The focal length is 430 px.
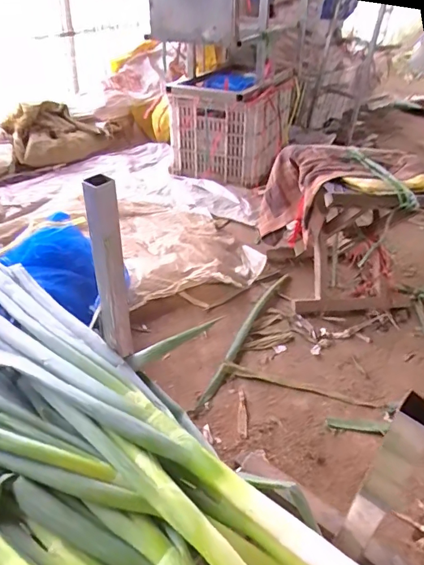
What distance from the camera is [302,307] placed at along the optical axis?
41.93 inches

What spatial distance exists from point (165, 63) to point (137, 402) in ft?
5.050

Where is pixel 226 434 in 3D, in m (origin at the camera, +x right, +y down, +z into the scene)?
(0.026, 0.271, 0.771)

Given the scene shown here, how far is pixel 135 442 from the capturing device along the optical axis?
460 millimetres

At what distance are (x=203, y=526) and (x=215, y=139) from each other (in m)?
1.366

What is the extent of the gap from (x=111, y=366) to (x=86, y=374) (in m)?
0.040

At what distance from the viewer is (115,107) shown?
170.9cm

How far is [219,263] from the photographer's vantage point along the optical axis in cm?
110.3

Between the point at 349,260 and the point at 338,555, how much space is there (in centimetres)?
94.6

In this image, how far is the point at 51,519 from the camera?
42.1 centimetres

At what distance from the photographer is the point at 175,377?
0.877m

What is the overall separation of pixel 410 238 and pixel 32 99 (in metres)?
1.354

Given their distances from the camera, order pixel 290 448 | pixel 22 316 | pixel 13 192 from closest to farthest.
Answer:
pixel 22 316 < pixel 290 448 < pixel 13 192

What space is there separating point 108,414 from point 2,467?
116mm

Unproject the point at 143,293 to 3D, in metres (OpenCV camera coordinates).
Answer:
(-0.161, 0.026, 1.025)

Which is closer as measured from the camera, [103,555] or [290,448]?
[103,555]

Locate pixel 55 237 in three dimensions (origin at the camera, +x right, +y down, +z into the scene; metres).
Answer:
(-0.343, -0.099, 0.948)

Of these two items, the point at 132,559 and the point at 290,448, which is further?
the point at 290,448

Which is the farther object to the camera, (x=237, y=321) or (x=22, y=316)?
(x=237, y=321)

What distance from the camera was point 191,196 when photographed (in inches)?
59.29

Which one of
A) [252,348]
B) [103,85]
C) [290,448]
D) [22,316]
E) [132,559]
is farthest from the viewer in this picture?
[103,85]

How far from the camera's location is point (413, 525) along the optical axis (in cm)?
65.9

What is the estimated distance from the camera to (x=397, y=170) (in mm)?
1016
